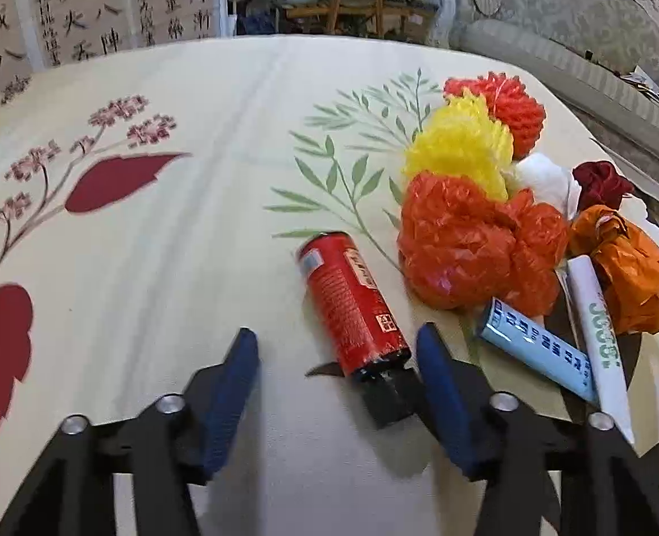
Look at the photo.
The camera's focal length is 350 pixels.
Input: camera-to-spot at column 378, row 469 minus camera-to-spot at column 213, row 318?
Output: -1.2 in.
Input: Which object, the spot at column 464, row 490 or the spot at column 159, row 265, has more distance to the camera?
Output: The spot at column 159, row 265.
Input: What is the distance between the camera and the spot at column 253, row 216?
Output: 6.5 in.
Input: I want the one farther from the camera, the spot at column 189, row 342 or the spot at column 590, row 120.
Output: The spot at column 590, row 120.
